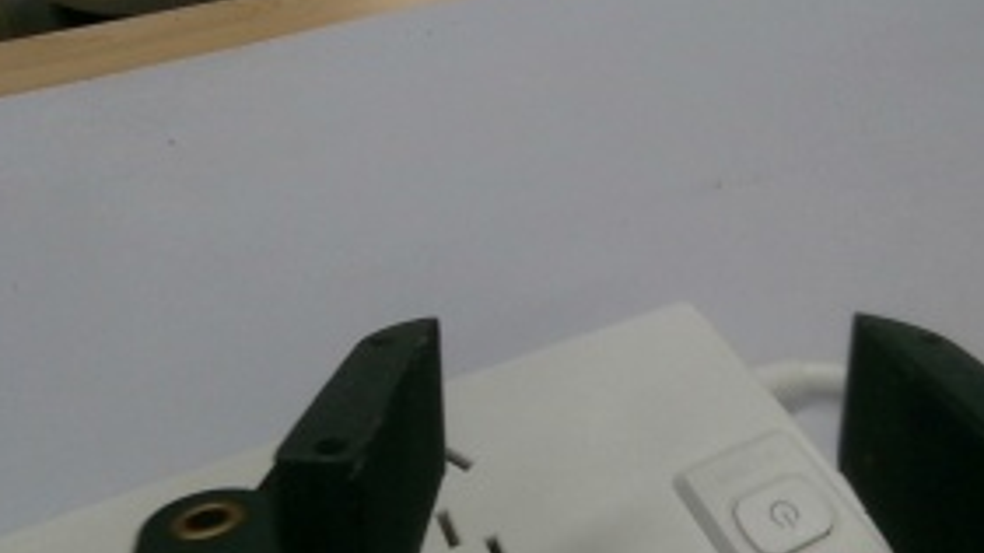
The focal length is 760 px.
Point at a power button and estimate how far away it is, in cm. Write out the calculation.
Pixel: (775, 523)
Edge pixels: (773, 485), (799, 550)
Size in pixels = sqrt((799 - 773)^2 + (550 - 485)^2) = 70 px
Actual size ≈ 1.3 cm
Distance from the camera = focal length * actual size / size in pixels = 760 * 1.3 / 70 = 14.1 cm
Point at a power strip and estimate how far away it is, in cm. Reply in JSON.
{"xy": [593, 449], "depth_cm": 15.6}
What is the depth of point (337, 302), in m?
0.216
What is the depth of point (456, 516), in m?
0.144
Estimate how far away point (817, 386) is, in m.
0.192
